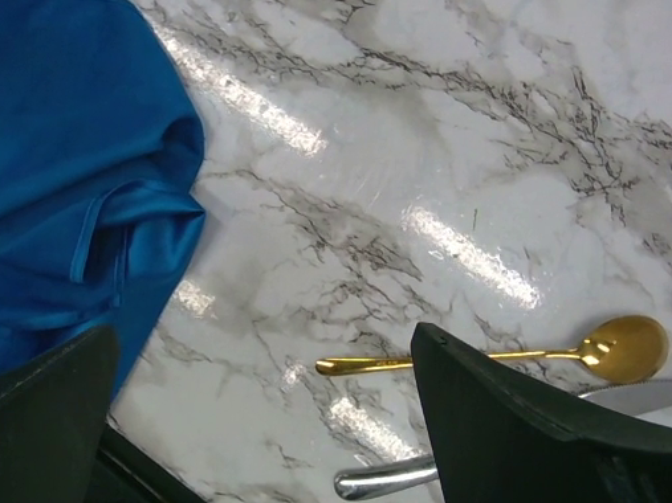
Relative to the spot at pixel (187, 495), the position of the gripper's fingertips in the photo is higher.
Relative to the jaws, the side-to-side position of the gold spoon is 20.9 cm right.
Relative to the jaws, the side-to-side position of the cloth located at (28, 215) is 15.1 cm left.
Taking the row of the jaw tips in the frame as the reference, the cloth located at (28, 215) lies above it.
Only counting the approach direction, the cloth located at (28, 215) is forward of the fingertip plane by 15.2 cm.
